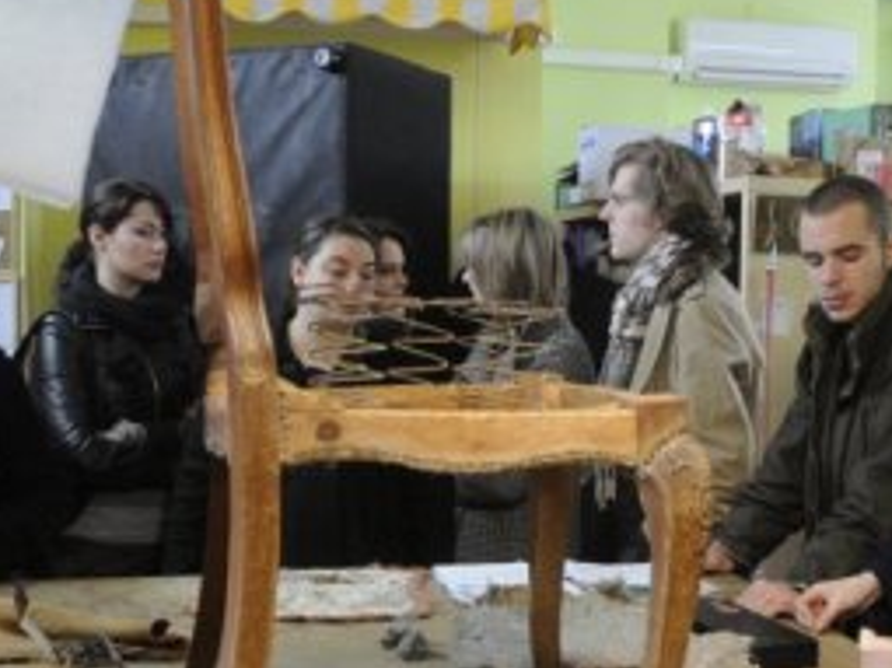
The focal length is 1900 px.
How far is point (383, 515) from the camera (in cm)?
349.5
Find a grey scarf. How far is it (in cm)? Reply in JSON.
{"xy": [645, 299], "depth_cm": 370.0}
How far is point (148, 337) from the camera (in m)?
3.622
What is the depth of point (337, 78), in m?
4.662
